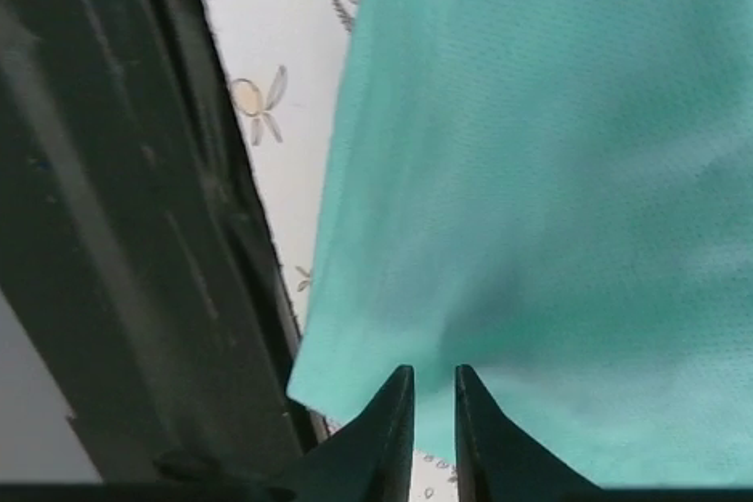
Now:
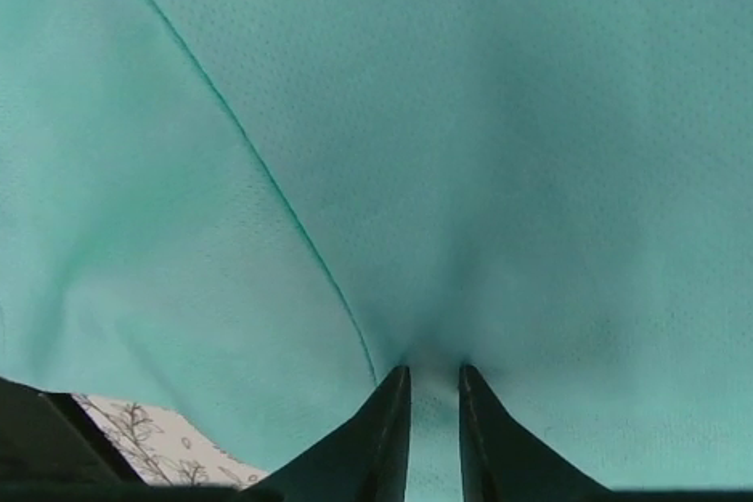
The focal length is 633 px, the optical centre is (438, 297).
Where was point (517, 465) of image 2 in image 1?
on the gripper
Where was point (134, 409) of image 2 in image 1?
hidden
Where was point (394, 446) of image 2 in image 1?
on the gripper
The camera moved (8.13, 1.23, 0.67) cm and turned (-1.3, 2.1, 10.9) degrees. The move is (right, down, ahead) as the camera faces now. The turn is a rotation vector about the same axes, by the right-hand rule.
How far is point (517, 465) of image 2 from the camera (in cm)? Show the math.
In image 1: it moves with the camera, so can't triangulate
Depth ≈ 8.6 cm
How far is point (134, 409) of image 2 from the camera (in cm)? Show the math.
In image 1: hidden, so can't triangulate
Depth ≈ 19.6 cm
